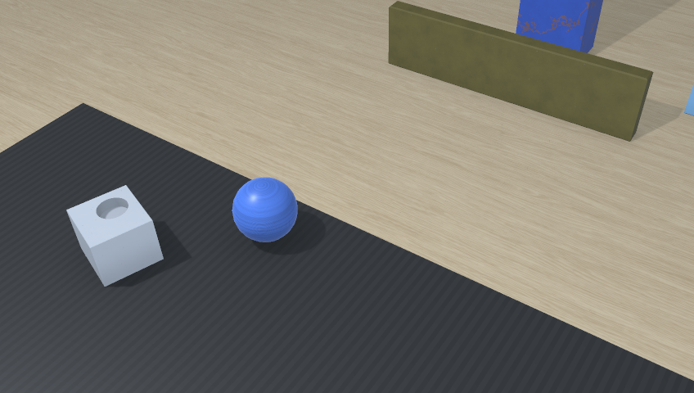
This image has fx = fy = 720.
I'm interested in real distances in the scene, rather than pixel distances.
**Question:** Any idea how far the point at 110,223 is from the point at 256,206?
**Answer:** 14.2 cm

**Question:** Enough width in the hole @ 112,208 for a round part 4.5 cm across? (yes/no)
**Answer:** no

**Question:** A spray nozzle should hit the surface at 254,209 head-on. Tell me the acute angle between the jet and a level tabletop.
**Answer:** 42°

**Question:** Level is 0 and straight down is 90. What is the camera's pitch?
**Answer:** 41°

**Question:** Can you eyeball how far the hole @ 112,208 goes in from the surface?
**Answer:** 1.2 cm

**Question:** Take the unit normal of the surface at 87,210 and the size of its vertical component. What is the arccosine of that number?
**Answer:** 0°

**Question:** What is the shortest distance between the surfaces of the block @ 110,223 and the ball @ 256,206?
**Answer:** 7.7 cm

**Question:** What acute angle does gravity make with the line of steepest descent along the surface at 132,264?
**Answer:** 0°

